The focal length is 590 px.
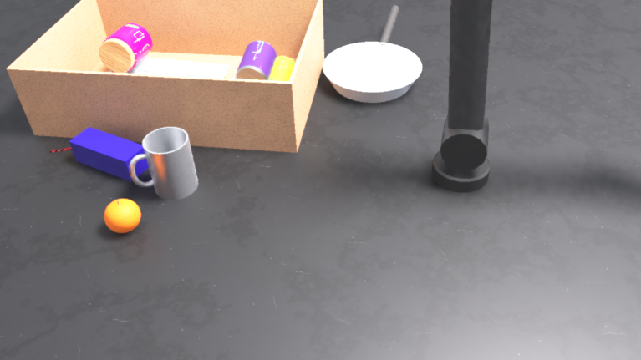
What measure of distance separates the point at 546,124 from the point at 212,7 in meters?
0.859

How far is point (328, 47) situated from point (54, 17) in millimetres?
862

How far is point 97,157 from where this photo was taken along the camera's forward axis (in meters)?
1.214

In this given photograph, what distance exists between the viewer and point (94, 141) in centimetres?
122.7

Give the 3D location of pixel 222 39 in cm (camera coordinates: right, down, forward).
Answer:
(-25.7, -36.9, 155.8)

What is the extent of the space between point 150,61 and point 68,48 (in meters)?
0.189

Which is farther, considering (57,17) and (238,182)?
(57,17)

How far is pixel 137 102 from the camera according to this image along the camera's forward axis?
1237 mm

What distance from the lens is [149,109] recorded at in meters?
1.245

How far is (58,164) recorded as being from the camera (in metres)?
1.257

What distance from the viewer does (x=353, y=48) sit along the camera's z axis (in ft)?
5.004

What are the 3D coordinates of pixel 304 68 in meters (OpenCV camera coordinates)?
(-0.034, -0.240, 1.278)

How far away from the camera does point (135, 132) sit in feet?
4.236

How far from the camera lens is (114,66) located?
142.0 cm

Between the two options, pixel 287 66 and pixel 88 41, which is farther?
pixel 88 41

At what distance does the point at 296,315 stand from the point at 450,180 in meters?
0.404

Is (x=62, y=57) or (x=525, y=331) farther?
(x=62, y=57)
